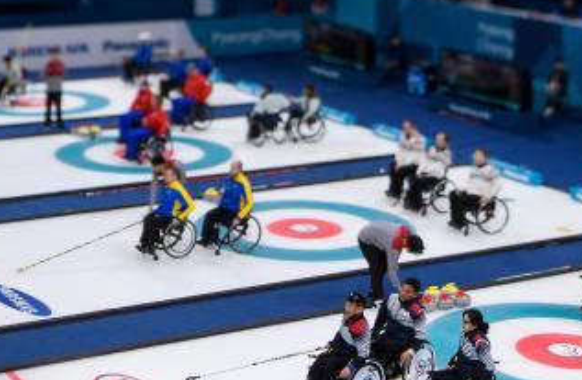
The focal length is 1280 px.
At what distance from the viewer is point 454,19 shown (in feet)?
116

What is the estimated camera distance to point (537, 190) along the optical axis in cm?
2412

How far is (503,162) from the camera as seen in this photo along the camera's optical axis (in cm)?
2642

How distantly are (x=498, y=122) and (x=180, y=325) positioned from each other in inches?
590

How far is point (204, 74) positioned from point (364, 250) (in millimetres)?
12462

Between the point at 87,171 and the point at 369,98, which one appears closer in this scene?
the point at 87,171

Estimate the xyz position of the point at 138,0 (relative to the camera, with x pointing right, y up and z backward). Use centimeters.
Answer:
(-493, 610, -4136)

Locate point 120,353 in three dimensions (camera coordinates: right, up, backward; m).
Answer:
(-2.07, -1.98, -15.33)

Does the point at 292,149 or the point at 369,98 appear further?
the point at 369,98

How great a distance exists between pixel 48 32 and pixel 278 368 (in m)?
22.4

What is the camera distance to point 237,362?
15.2 meters

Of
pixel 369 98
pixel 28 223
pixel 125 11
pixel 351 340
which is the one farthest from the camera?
pixel 125 11

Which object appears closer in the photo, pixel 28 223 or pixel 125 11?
pixel 28 223

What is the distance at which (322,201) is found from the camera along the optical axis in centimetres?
2269

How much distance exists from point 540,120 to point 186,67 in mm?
8304

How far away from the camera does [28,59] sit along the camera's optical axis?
35482 mm

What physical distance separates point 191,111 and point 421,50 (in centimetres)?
962

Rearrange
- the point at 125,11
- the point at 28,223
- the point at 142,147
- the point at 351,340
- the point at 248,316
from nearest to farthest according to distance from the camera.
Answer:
the point at 351,340
the point at 248,316
the point at 28,223
the point at 142,147
the point at 125,11

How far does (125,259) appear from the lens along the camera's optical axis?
62.5 feet

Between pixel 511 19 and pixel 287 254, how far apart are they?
16.0 m

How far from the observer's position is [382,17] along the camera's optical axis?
3816cm

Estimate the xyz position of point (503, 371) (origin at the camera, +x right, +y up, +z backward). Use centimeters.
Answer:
(250, -214, -1515)

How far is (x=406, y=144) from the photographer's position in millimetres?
22419
